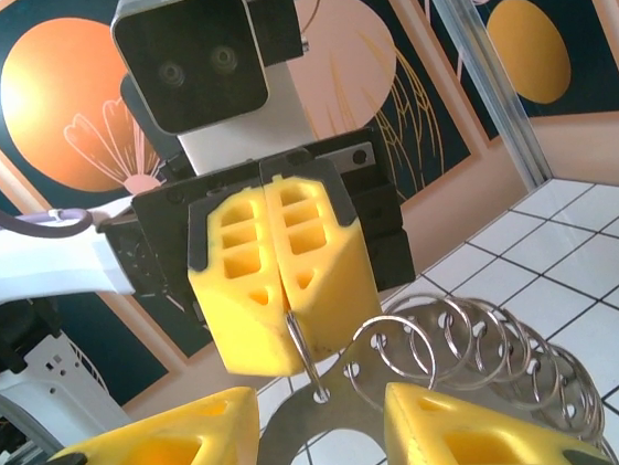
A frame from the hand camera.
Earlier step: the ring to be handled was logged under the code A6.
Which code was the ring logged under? A6
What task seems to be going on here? Handling rings on a metal piece
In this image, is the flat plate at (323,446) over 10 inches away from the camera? Yes.
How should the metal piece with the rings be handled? Hold the flat part steady and move one ring at a time so the rings don't tangle.
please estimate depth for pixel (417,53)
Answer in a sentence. Relative to the camera, pixel (417,53) sits at a depth of 30.4 inches.
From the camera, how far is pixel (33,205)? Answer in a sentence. As far as I can tell, pixel (33,205) is 27.7 inches from the camera.
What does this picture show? A robot gripper with yellow fingers is at a ring on a flat metal piece that carries a row of metal rings, above a white tiled surface, with another pair of yellow fingers in the foreground.
